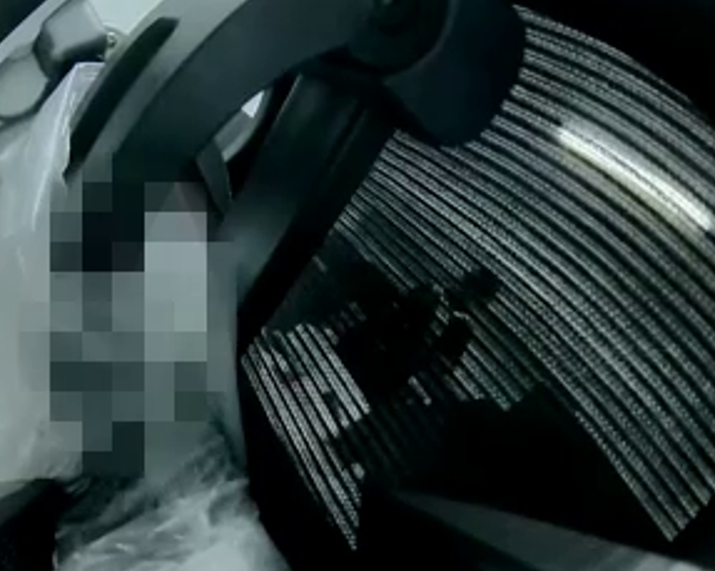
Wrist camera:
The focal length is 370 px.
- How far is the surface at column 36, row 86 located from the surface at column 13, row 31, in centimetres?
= 2.3
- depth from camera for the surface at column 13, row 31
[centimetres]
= 7.7
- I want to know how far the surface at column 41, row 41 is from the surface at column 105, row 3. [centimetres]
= 485.0
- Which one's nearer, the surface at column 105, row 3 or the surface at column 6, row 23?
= surface at column 6, row 23
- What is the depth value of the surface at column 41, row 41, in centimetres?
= 8.9
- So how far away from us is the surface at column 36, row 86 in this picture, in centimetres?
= 9.6
